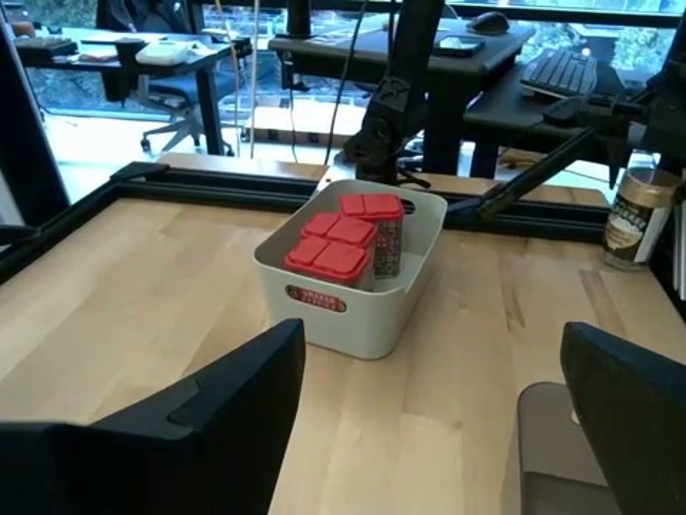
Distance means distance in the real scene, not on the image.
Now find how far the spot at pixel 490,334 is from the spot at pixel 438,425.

My estimate is 12.5 centimetres.

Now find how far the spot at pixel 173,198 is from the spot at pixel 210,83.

My estimate is 175.7 centimetres.

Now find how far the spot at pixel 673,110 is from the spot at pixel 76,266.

My estimate is 63.5 centimetres.

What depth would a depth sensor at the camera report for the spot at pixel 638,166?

Around 52.5 centimetres.

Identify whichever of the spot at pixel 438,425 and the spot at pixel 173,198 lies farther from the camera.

The farther one is the spot at pixel 173,198.

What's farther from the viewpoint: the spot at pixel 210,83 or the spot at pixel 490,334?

The more distant is the spot at pixel 210,83.

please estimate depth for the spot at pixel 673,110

It's 40.9 centimetres away.

